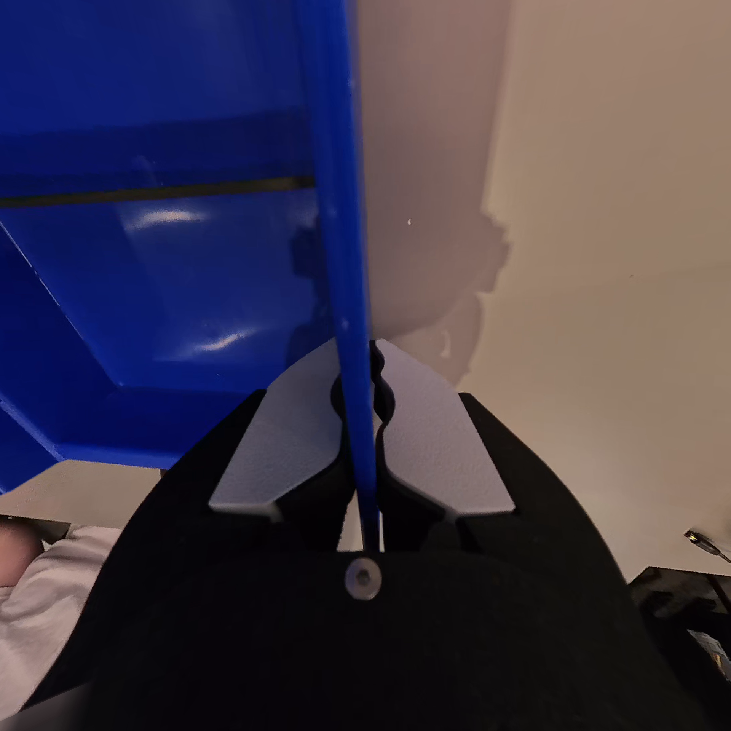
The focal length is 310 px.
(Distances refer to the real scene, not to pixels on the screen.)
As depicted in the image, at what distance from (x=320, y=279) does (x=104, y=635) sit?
0.426 ft

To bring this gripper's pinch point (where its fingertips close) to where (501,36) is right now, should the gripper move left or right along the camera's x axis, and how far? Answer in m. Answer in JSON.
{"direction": "right", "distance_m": 0.042}

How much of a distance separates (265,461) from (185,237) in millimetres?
126

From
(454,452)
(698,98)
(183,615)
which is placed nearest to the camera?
(183,615)

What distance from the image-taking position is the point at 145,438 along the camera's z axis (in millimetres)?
179

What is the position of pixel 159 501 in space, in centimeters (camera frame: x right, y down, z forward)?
(-4.2, 2.8, 6.3)

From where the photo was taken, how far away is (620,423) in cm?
17.6

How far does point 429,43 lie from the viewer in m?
0.097

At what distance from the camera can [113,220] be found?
14.6 centimetres

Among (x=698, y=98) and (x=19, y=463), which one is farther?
(x=19, y=463)

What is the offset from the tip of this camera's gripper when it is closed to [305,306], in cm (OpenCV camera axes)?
(-3.0, -2.0, 1.2)

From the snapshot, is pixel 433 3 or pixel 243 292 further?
pixel 243 292

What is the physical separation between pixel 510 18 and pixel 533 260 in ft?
0.249

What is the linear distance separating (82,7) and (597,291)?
219 mm

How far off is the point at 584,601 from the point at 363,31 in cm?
15.6

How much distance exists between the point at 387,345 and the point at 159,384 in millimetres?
170

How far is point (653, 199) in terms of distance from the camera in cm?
11.3

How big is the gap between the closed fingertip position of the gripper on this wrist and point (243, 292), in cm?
6.8

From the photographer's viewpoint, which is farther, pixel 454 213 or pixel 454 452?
pixel 454 213

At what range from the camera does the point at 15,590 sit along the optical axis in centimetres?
49.9

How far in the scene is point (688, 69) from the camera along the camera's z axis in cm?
9.3

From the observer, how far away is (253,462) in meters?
0.071

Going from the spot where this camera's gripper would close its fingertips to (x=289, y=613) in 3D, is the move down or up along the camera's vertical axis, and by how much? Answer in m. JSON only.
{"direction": "down", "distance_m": 0.046}

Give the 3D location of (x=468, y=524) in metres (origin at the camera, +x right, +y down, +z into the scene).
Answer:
(0.020, 0.032, 0.061)

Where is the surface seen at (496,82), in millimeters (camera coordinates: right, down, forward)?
(43, -93, 100)

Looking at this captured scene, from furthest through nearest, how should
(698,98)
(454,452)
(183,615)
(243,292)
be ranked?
(243,292) → (698,98) → (454,452) → (183,615)

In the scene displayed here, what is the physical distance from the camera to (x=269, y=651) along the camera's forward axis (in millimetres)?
41
